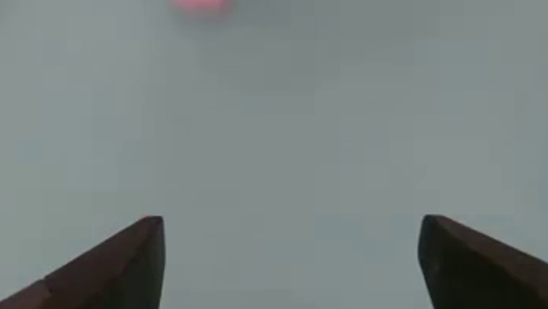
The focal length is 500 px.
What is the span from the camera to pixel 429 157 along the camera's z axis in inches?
9.62

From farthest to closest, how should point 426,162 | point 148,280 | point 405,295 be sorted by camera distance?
point 426,162 > point 405,295 > point 148,280

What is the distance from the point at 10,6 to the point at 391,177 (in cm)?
23.6

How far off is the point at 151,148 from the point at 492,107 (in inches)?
6.73

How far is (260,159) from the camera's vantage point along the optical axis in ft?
0.805

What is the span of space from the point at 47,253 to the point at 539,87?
0.832 feet

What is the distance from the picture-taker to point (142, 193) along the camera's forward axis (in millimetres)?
239

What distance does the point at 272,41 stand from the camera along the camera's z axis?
272mm

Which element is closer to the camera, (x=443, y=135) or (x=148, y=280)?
(x=148, y=280)

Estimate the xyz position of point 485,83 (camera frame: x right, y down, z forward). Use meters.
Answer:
(0.106, -0.036, 0.260)

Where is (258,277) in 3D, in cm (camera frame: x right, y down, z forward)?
(-0.7, 5.4, 22.3)

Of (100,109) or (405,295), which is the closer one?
(405,295)

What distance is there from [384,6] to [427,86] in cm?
5.3

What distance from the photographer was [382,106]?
0.838 ft

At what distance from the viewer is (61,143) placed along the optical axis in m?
0.249

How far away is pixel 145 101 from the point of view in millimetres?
259

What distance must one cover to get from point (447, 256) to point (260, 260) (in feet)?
0.457

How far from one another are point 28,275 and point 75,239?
0.026 m

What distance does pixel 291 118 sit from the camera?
0.254 metres

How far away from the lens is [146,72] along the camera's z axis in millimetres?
265

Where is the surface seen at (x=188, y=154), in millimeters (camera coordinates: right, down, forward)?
(-43, 0, 247)

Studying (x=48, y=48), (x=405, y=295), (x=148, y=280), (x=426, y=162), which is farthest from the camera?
(x=48, y=48)
